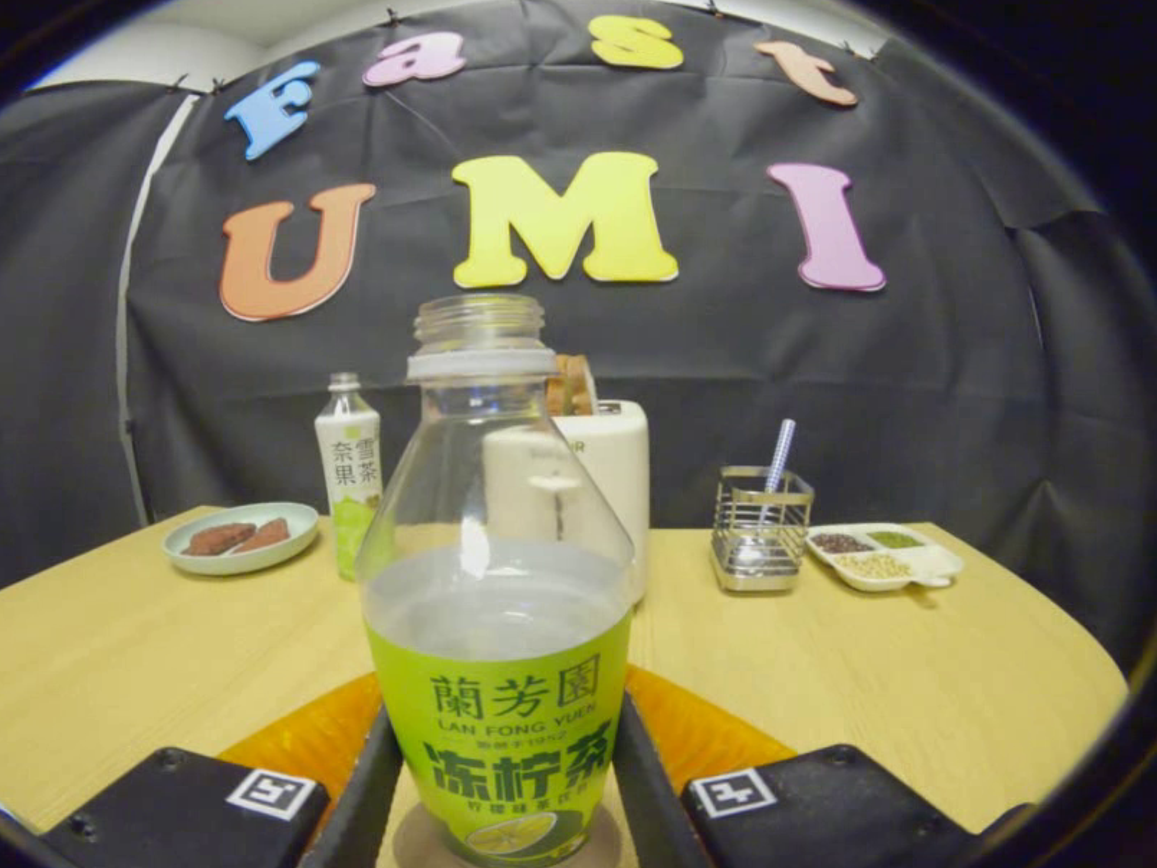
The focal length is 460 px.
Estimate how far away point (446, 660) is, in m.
0.085
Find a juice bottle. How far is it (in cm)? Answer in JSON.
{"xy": [495, 556], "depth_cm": 9.1}
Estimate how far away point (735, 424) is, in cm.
60.2
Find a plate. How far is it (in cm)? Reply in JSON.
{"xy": [233, 564], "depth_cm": 42.0}
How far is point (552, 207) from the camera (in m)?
0.577
